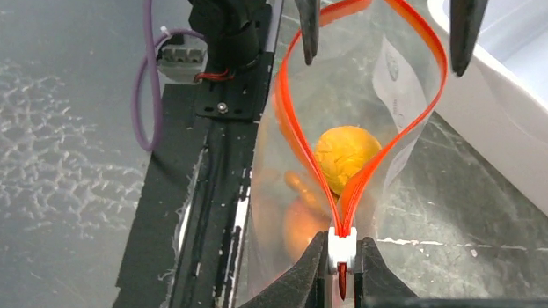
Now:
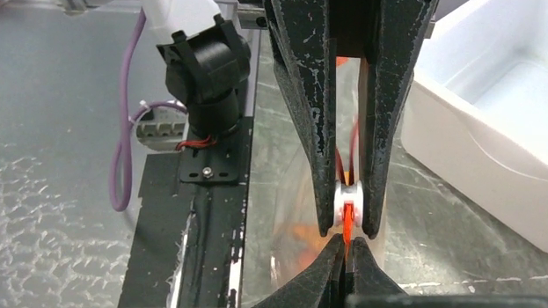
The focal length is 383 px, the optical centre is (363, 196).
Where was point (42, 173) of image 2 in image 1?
[66, 94]
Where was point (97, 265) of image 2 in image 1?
[113, 189]
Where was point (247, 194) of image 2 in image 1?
[258, 136]
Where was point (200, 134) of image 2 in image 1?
[218, 66]
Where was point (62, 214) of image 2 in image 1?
[82, 136]
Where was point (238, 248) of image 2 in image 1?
[247, 187]
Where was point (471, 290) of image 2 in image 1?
[473, 254]
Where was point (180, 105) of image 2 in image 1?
[200, 34]
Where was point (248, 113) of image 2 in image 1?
[269, 48]
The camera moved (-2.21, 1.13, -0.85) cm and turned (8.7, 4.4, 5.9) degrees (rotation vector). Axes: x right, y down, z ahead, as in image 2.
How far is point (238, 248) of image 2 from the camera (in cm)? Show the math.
Same point in image 1: (247, 187)
Lens distortion: small
Without the rotation = (247, 187) rotated by (-8.7, -4.4, -5.9) degrees = (215, 260)
Disparity in x = 215 − 238 = -23 px
Pixels from centre = 215 − 363 = -148 px
Depth = (focal length × move right − pixels from centre × move ahead) / disparity = (383 × (-2.21) − (-148) × (-0.85)) / (-23) = (-846.43 − 125.8) / (-23) = -972.23 / (-23) = 42.3 cm
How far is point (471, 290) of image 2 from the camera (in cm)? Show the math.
Same point in image 1: (473, 254)
Lens distortion: small
Without the rotation = (473, 254) rotated by (-8.7, -4.4, -5.9) degrees = (453, 303)
Disparity in x = 453 − 471 = -18 px
Pixels from centre = 453 − 363 = 90 px
Depth = (focal length × move right − pixels from centre × move ahead) / disparity = (383 × (-2.21) − 90 × (-0.85)) / (-18) = (-846.43 − (-76.5)) / (-18) = -769.93 / (-18) = 42.8 cm
